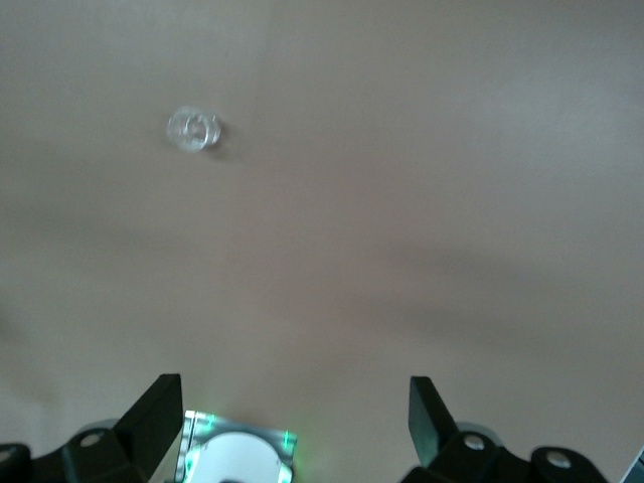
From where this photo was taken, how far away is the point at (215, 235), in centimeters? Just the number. 56.3
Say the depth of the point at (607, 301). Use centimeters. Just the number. 57.9
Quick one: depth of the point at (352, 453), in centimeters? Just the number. 67.9
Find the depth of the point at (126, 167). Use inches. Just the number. 21.1
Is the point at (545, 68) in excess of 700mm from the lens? Nope
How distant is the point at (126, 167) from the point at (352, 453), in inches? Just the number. 23.3
